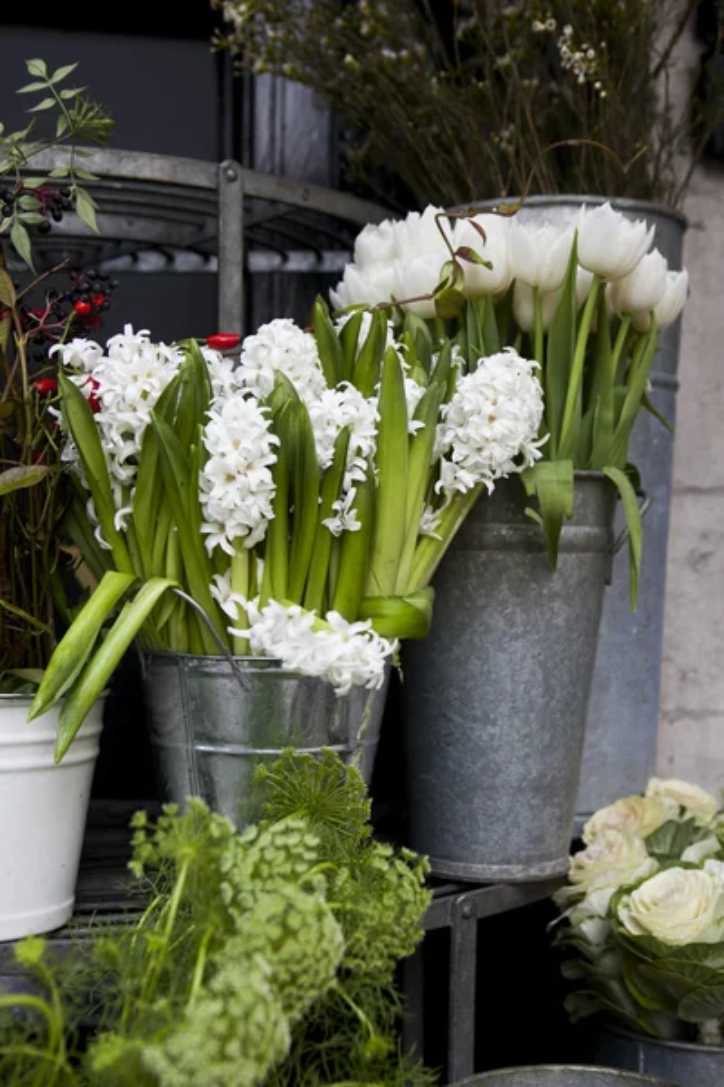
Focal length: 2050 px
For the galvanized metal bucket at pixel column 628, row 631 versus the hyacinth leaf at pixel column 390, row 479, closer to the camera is the hyacinth leaf.
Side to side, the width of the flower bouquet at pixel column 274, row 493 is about thirty-three centimetres.
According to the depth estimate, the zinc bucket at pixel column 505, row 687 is one hundred fifty-six centimetres from the camera.
